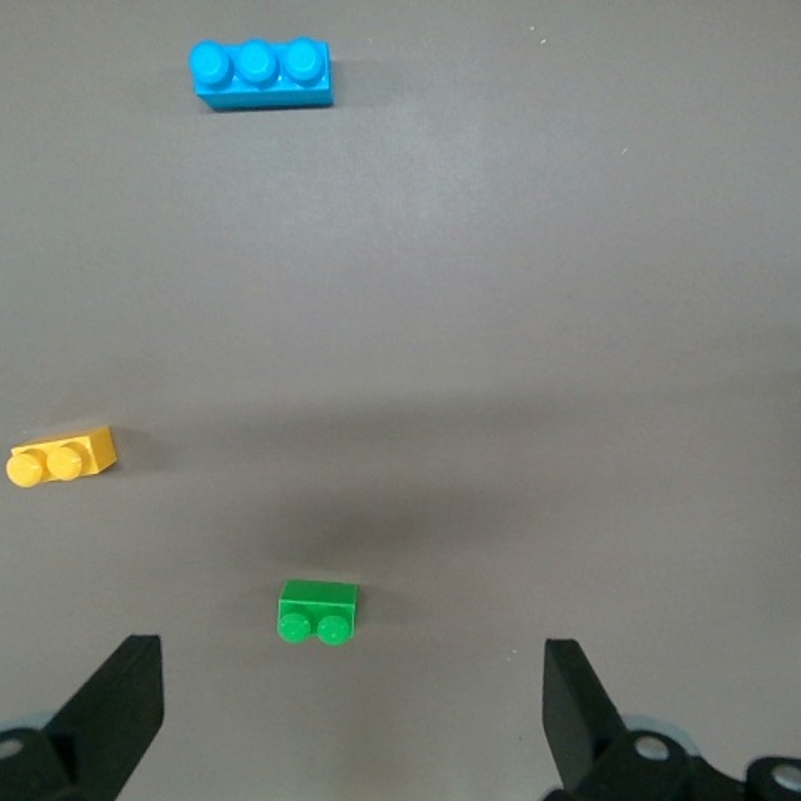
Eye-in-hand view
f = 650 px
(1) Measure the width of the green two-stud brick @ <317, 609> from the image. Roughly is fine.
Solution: 6 cm.
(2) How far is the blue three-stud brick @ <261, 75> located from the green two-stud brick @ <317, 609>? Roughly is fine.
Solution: 40 cm.
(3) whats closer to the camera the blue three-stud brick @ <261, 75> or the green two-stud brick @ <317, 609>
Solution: The blue three-stud brick.
